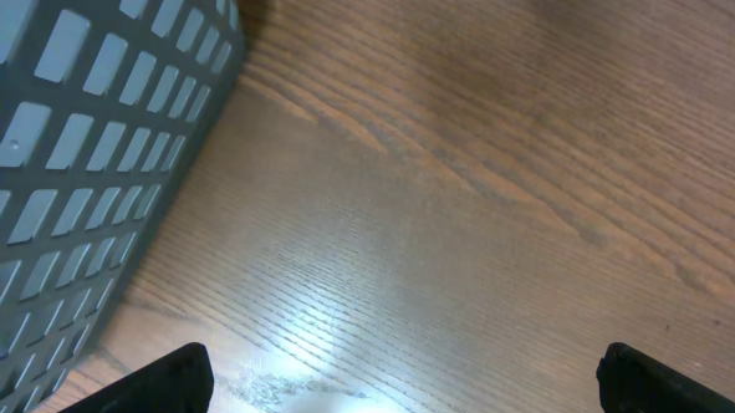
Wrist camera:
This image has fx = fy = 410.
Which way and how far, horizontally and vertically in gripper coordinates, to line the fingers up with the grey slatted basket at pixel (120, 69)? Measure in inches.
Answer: left by 4.9 inches; up by 2.2 inches
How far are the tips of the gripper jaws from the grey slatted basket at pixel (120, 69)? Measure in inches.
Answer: 7.1 inches
